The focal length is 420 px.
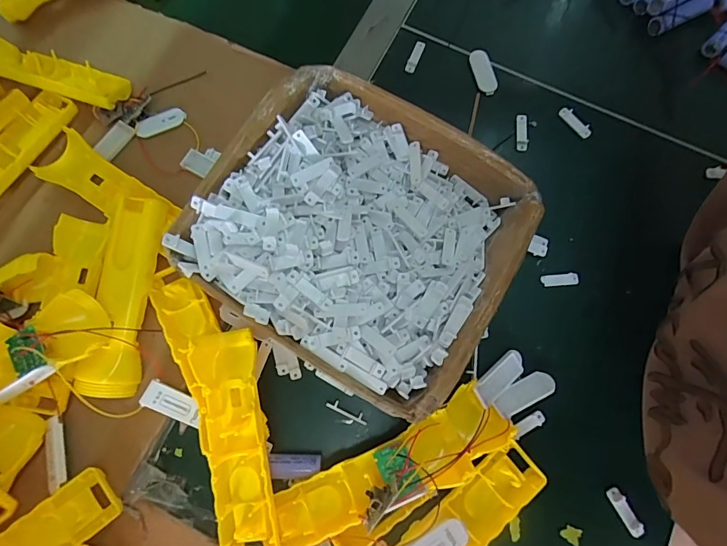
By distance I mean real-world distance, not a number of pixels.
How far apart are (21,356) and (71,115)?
241 millimetres

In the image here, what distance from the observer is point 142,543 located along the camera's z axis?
0.319m

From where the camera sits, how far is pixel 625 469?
1.136 ft

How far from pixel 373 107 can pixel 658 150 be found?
0.291m

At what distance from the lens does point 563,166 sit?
440 mm

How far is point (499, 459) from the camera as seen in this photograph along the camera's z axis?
0.339 m

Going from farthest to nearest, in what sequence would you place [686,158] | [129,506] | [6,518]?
[686,158]
[129,506]
[6,518]

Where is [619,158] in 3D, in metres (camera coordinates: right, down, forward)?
(0.256, -0.115, 0.426)

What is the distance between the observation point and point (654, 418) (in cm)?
26.1

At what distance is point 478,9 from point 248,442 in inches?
19.34

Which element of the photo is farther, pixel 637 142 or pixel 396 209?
pixel 637 142

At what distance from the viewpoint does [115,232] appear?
1.146 ft

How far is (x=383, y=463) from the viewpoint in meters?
0.309

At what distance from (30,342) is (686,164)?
59.3 cm

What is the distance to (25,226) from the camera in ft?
1.272

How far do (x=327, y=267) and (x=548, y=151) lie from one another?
27.6 centimetres

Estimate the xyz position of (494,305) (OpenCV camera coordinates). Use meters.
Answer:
(0.092, 0.023, 0.297)

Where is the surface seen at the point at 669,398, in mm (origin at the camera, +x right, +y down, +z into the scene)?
(191, 79, 268)

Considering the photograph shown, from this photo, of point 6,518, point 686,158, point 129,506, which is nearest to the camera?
point 6,518

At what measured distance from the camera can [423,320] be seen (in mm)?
303

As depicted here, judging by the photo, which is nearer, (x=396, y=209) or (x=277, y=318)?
(x=277, y=318)

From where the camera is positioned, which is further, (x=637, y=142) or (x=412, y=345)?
(x=637, y=142)

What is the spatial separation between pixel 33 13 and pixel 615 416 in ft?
2.243
